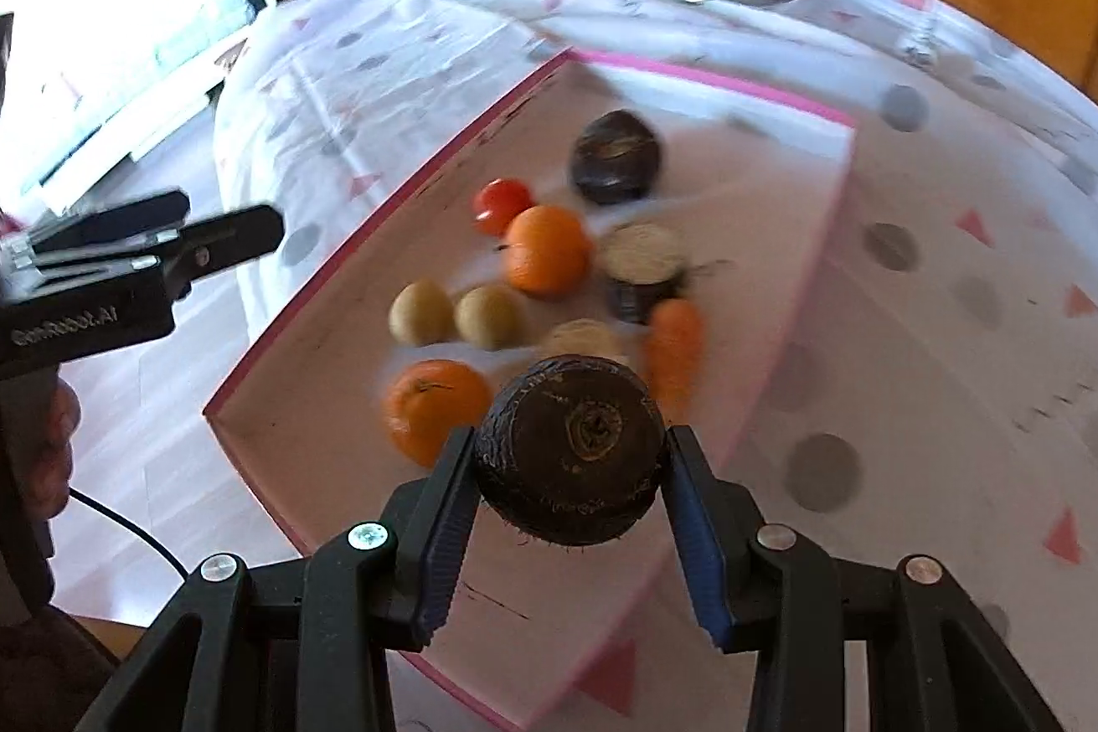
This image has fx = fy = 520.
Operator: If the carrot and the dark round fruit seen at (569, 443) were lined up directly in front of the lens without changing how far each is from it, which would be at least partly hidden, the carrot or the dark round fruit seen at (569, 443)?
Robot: The carrot
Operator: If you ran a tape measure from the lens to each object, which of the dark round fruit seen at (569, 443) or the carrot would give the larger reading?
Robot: The carrot
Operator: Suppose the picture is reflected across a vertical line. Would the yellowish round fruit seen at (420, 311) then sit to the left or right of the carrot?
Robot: Right
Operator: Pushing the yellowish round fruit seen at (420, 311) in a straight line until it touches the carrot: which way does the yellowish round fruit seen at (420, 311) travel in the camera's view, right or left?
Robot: Right
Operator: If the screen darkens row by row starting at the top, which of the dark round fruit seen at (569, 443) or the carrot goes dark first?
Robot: The carrot
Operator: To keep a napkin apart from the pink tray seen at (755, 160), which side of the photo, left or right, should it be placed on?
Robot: Left
